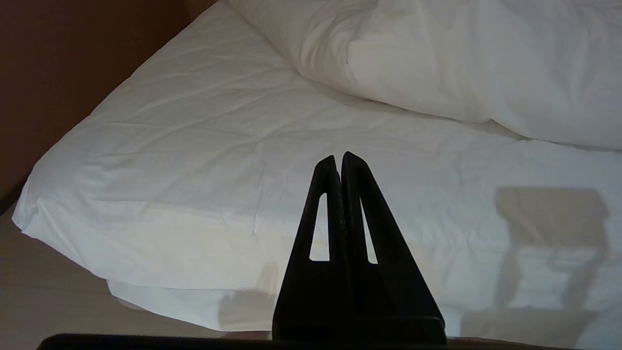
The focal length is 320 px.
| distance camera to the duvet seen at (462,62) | 48.1 centimeters |
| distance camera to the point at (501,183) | 45.5 centimeters |
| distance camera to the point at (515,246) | 41.8 centimeters |
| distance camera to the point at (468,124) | 54.8 centimeters |
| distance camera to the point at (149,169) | 49.1 centimeters |
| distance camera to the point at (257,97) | 62.0 centimeters |
